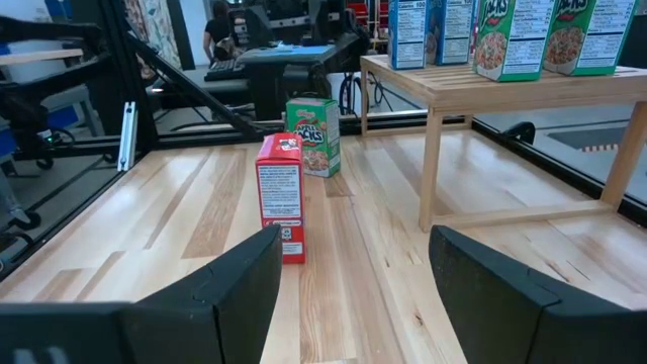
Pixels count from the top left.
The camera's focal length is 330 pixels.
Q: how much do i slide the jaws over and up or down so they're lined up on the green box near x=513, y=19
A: Translate 0.165 meters right and 0.095 meters up.
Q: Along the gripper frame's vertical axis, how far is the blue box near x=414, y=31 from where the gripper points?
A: It's 0.095 meters up in the gripper's frame.
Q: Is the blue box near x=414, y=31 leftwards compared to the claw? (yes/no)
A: no
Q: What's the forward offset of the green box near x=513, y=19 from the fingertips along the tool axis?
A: 0.248 meters or so.
